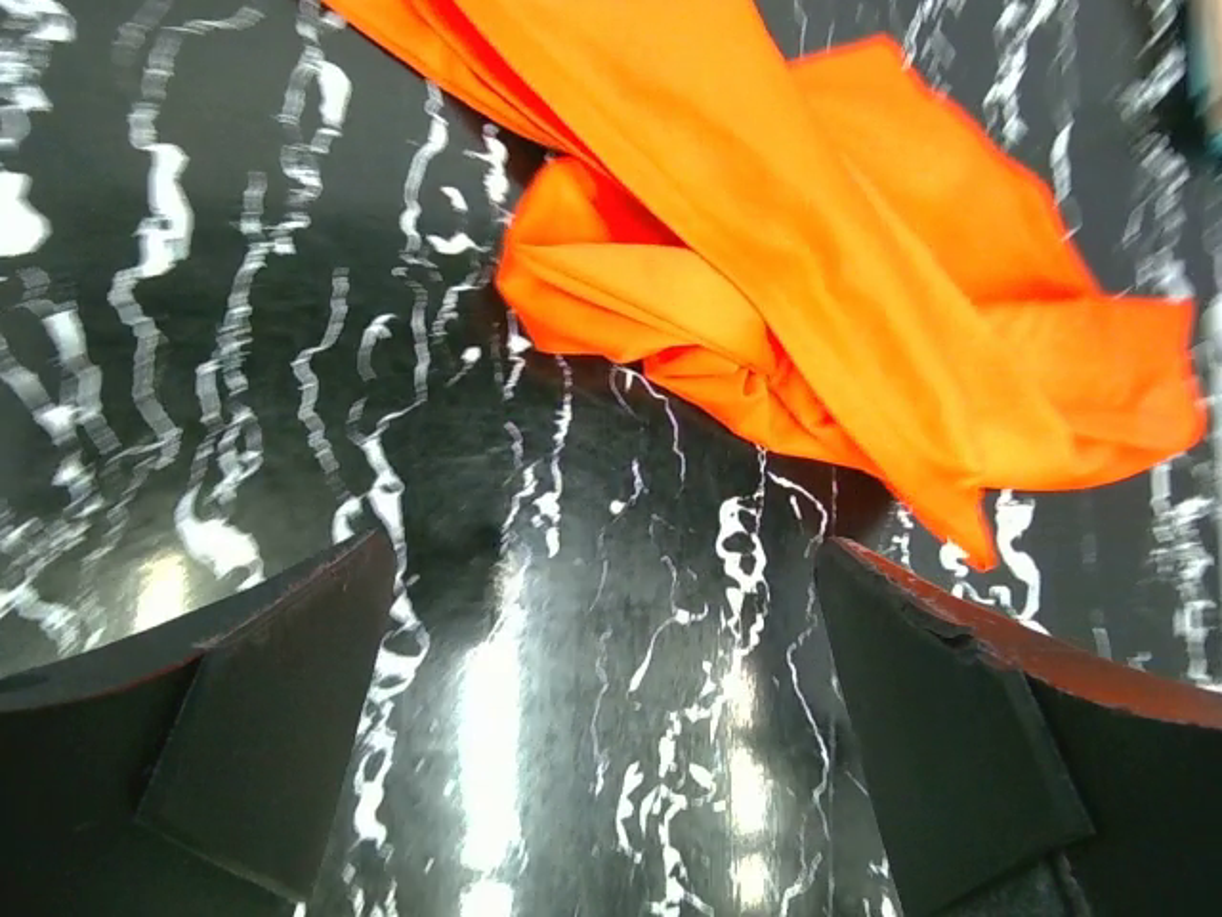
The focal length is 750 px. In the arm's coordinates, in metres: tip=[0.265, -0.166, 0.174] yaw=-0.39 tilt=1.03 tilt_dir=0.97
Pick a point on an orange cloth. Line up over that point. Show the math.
Orange cloth: at (816, 253)
Going straight down, the gripper lands at: (473, 558)
Gap right in the image ≈ 0.129 m
Gap up in the image ≈ 0.129 m
Image right, in the arm's axes = (cos(yaw), sin(yaw)) = (cos(-0.39), sin(-0.39)) = (0.925, -0.380)
Image up, in the arm's axes = (-sin(yaw), cos(yaw)) = (0.380, 0.925)
Move = gap right * image right + gap up * image up = 0.129 * (0.925, -0.380) + 0.129 * (0.380, 0.925) = (0.168, 0.070) m
New position = tip + move = (0.265, -0.166) + (0.168, 0.070) = (0.433, -0.096) m
Distance to move = sqrt(0.168^2 + 0.070^2) = 0.182 m
Lined up before the move (within 0.02 m)? 0.182 >= 0.02, so no
